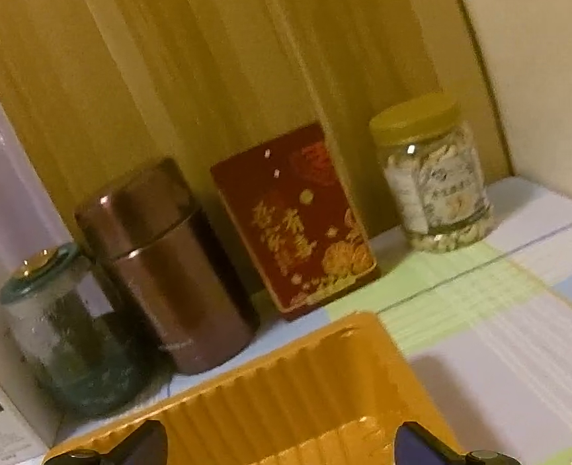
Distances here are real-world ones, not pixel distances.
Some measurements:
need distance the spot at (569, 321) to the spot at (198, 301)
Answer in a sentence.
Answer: distance from the spot at (569, 321) to the spot at (198, 301) is roughly 0.318 metres
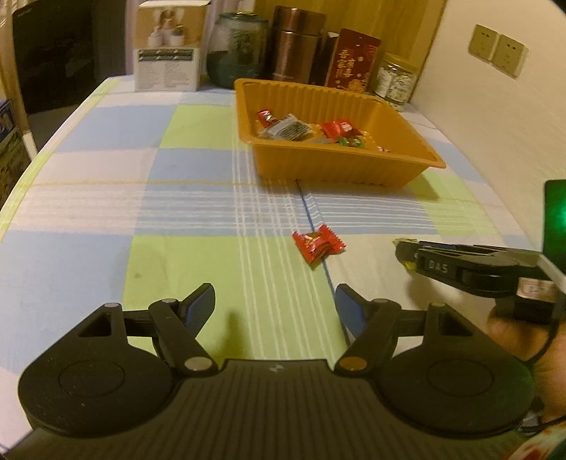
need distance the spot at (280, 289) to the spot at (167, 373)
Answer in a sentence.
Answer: distance from the spot at (280, 289) to the spot at (167, 373) is roughly 0.164 metres
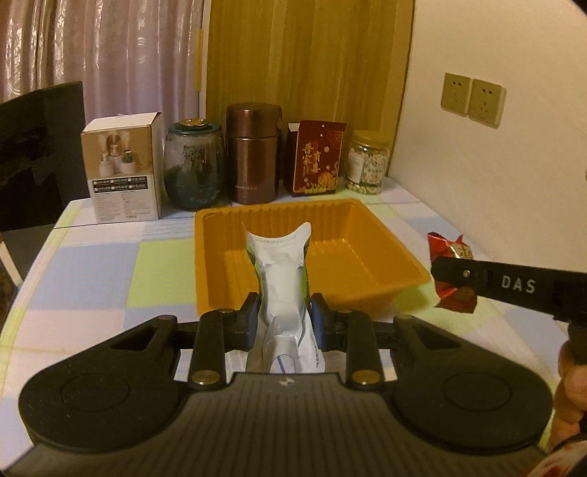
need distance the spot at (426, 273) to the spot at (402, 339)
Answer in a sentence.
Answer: distance from the spot at (426, 273) to the spot at (402, 339) is roughly 0.262 metres
